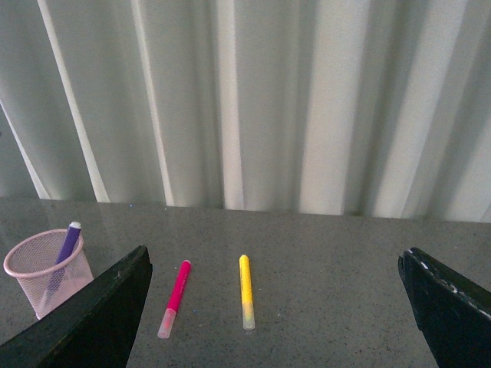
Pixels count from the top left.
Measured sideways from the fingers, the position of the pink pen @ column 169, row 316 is 111 mm left.
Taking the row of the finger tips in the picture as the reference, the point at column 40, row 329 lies below it.
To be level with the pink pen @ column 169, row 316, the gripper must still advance 192 mm.
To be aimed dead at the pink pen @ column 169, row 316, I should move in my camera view down.
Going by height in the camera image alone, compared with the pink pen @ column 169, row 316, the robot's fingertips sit higher.
